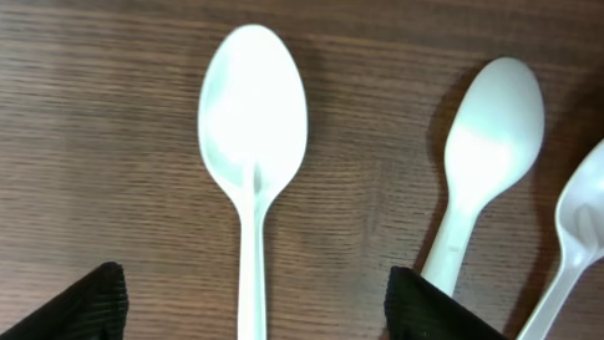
Up/down to aim the jaws at the white plastic spoon at pixel (496, 136) (camera frame):
Up
lateral correction for the white plastic spoon at pixel (496, 136):
Right 8.5 centimeters
estimated depth of the white plastic spoon at pixel (496, 136):
14.2 centimeters
